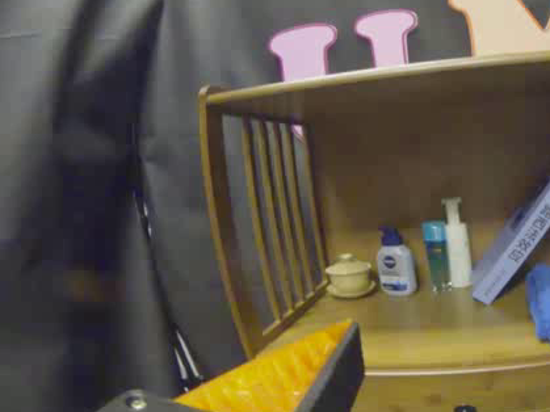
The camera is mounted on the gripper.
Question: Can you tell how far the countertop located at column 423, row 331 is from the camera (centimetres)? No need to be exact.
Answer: 54 centimetres

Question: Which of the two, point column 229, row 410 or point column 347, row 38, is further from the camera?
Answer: Point column 347, row 38

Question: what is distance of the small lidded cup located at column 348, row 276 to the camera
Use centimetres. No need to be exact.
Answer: 72 centimetres

